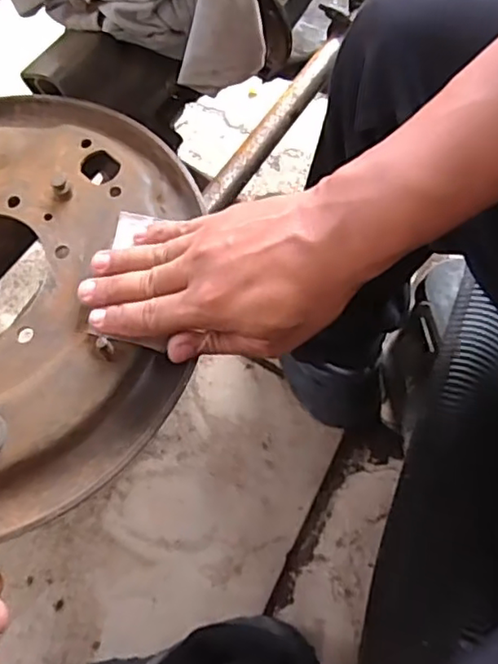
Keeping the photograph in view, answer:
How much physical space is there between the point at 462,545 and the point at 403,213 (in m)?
0.289

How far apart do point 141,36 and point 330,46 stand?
0.506 ft

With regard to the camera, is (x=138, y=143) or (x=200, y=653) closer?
(x=138, y=143)

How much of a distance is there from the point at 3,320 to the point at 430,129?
24.03 inches

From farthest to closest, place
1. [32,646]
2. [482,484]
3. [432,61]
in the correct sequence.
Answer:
[32,646], [482,484], [432,61]

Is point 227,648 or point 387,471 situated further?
point 387,471

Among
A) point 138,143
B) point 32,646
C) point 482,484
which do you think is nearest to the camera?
point 138,143

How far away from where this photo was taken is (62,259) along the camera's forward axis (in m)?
0.387

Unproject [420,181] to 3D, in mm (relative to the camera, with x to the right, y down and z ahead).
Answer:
(81, -73, 285)

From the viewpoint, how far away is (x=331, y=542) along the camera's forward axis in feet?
2.265

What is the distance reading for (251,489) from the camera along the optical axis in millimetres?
702

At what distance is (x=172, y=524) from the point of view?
693 millimetres

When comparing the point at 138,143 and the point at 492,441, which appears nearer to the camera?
the point at 138,143

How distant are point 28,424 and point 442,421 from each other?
31.7 cm

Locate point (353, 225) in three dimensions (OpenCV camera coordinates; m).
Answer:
(0.051, -0.054, 0.301)

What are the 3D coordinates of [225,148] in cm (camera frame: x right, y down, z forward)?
(-3.4, -26.6, 83.7)

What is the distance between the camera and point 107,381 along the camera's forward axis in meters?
0.359

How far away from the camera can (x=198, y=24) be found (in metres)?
0.410

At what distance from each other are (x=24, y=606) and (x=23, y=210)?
0.435 m

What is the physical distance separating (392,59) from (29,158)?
259 mm

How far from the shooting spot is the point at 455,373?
516 mm

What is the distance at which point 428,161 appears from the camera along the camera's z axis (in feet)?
0.928

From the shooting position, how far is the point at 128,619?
665mm
